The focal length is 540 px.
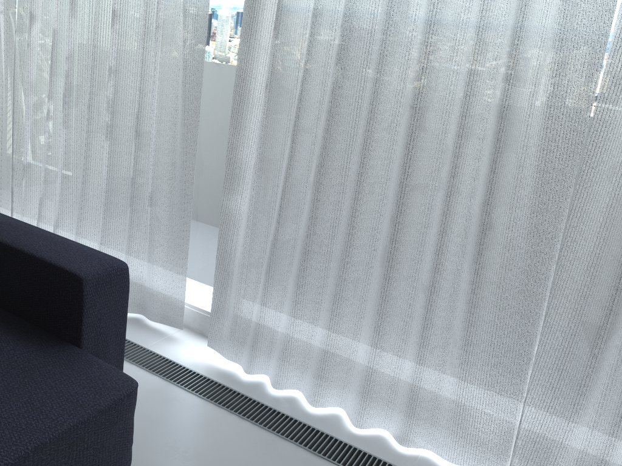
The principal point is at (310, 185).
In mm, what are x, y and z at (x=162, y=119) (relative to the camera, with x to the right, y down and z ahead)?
(-579, -255, 2090)

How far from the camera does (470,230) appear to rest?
1563 mm

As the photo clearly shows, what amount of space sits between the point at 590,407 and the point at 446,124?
87 cm

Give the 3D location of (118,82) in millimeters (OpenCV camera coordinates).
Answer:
(-780, -417, 2171)

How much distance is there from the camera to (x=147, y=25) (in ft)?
6.84

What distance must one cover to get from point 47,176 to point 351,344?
161cm

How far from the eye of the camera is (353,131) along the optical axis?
1.70m

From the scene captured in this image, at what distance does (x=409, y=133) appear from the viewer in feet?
5.10

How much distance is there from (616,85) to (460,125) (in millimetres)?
390

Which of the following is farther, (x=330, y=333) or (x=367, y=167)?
(x=330, y=333)

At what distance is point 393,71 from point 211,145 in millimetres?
855

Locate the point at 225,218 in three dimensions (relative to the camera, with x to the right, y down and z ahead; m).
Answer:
(-0.31, 0.12, 1.96)

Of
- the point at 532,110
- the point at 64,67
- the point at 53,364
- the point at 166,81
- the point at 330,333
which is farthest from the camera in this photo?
the point at 64,67

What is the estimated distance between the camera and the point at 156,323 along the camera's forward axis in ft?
7.49

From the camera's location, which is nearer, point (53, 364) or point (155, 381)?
point (53, 364)

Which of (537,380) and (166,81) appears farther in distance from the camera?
(166,81)

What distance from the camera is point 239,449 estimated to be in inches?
63.0

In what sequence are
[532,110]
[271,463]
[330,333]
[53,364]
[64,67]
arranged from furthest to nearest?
[64,67]
[330,333]
[271,463]
[532,110]
[53,364]

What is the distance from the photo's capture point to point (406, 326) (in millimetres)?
1699

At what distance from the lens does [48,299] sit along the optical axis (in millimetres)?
1529

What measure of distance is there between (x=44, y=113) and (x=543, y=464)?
239 cm

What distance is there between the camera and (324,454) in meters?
1.65

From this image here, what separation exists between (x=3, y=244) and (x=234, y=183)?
0.74 m
